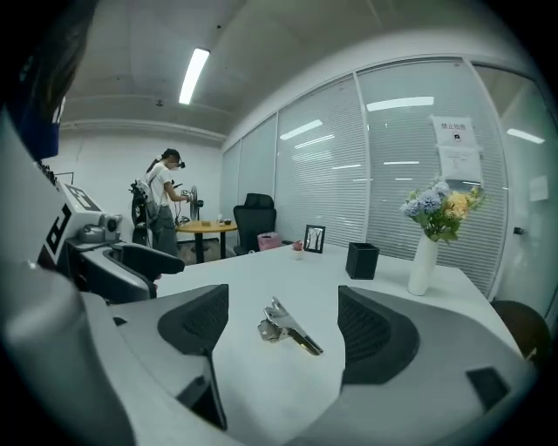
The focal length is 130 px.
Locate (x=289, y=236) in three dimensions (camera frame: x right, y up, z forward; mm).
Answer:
(110, -149, 1476)

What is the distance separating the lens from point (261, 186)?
184.0 cm

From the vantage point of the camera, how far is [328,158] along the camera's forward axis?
1083mm

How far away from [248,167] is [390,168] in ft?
6.424

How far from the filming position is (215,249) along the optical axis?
277.9 centimetres

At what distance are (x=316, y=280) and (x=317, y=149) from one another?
3.921ft

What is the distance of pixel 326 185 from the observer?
1.122 m

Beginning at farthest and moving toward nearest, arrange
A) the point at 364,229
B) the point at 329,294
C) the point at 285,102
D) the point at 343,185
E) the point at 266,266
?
the point at 285,102 → the point at 343,185 → the point at 364,229 → the point at 266,266 → the point at 329,294

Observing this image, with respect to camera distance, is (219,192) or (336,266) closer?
(336,266)

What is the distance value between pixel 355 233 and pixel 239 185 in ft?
6.951

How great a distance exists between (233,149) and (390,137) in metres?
2.822

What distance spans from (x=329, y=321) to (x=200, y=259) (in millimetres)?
1739

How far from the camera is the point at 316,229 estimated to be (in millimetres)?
741

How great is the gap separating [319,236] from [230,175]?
2.595 metres

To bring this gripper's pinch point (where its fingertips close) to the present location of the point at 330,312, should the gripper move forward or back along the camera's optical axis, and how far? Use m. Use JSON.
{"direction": "forward", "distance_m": 0.160}

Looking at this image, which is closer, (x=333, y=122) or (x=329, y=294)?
(x=329, y=294)

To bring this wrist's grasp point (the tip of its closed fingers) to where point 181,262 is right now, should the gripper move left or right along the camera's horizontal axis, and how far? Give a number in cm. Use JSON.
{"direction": "left", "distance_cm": 14.8}

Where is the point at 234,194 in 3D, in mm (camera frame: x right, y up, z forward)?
(-895, 569, 2509)

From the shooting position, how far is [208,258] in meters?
2.279

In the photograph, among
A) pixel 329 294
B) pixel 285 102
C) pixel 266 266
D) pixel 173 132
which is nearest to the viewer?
pixel 329 294

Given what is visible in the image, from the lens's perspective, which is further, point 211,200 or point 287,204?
point 211,200

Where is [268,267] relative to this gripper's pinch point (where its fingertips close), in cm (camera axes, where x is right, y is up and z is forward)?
(-4.1, -12.4, 40.1)

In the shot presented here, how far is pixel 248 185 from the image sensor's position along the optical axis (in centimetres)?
210.4

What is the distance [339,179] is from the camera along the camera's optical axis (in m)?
1.026

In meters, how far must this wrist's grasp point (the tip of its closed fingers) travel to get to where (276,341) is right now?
0.181

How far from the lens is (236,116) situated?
2.475m

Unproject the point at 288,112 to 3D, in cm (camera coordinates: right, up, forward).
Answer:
(10.3, 142.2, 140.2)
